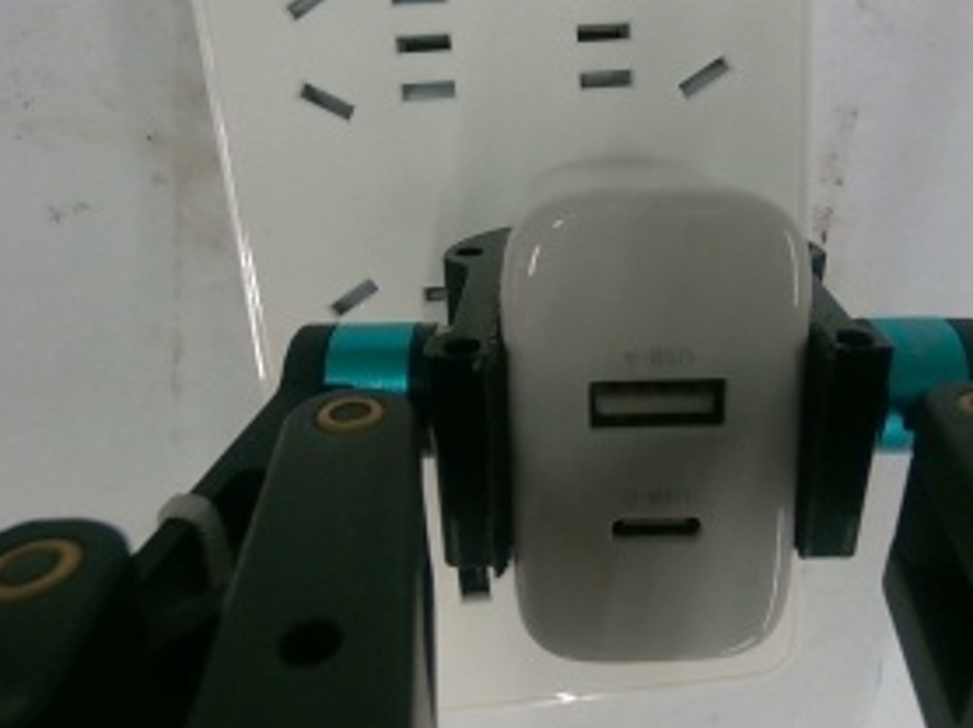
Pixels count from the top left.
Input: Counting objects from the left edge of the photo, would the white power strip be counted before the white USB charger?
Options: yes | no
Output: yes
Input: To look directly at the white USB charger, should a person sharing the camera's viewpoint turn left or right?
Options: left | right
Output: right
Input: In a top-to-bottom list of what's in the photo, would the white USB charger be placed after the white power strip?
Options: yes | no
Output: yes
